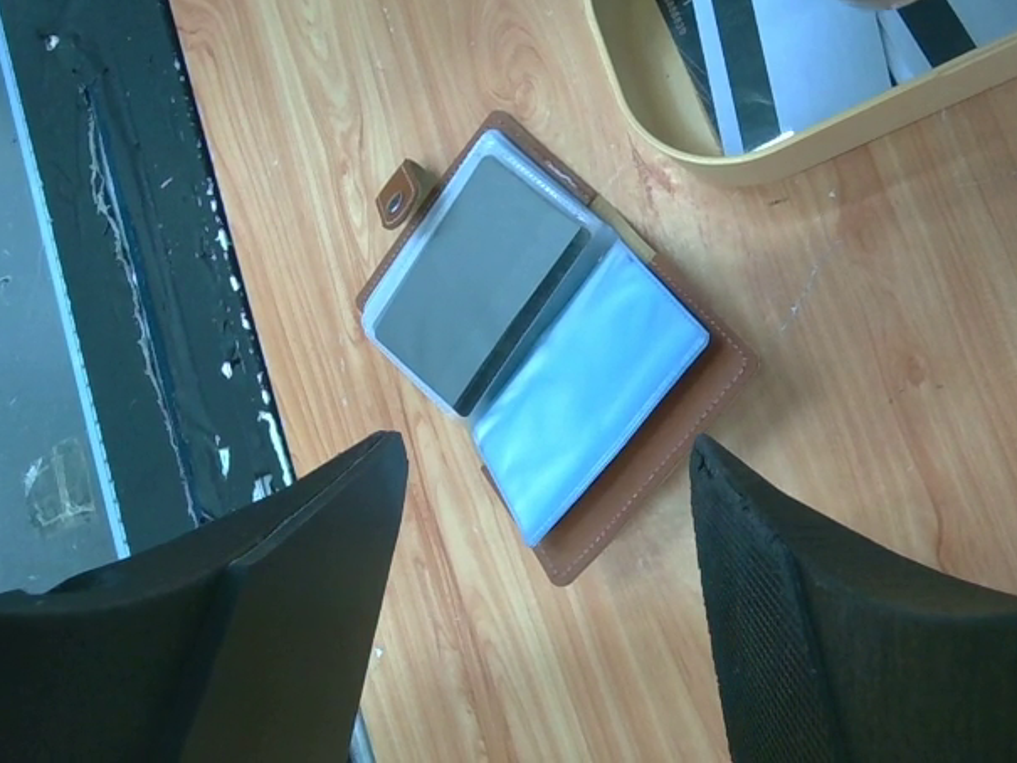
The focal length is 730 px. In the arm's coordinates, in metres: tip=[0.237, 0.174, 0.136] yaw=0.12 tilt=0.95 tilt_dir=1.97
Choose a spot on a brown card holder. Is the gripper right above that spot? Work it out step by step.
Brown card holder: at (656, 451)
Going straight down, the gripper lands at: (648, 425)
Error right in the picture ≈ 0.002 m
Error up in the picture ≈ -0.008 m
Picture right, in the arm's axes = (cos(yaw), sin(yaw)) = (cos(0.12), sin(0.12)) = (0.993, 0.120)
Picture up, in the arm's axes = (-sin(yaw), cos(yaw)) = (-0.120, 0.993)
Move = error right × picture right + error up × picture up = 0.002 × (0.993, 0.120) + (-0.008) × (-0.120, 0.993) = (0.003, -0.008) m
Goal = tip + move = (0.237, 0.174) + (0.003, -0.008) = (0.240, 0.166) m
Length of the move = √(0.003² + (-0.008)²) = 0.009 m
Lined up (within 0.02 m)? 0.009 < 0.02, so yes
